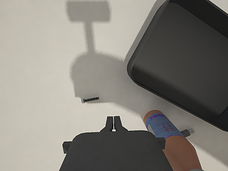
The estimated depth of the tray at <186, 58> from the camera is 0.228 meters.
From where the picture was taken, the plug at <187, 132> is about 0.263 meters away.
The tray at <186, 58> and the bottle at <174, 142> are 0.161 meters apart.
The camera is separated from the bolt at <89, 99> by 0.240 meters.
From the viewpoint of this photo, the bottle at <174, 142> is 0.162 meters away.
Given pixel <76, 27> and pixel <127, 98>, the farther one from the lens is pixel <127, 98>.
